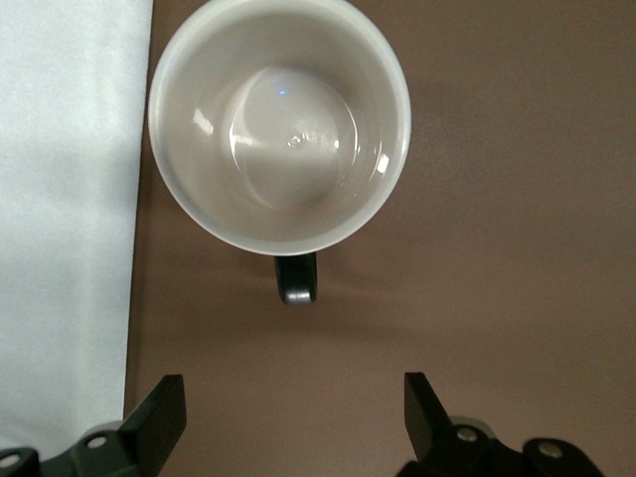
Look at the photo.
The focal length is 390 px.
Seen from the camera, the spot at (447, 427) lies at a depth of 0.11 metres.
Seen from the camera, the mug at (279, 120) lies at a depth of 0.18 metres.
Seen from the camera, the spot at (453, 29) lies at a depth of 0.20 metres.
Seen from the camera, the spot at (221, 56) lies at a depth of 0.15 metres.
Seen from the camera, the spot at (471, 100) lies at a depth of 0.21 metres.
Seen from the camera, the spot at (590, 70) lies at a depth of 0.21 metres.
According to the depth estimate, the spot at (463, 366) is 0.24 metres from the camera.
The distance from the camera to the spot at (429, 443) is 0.12 metres.
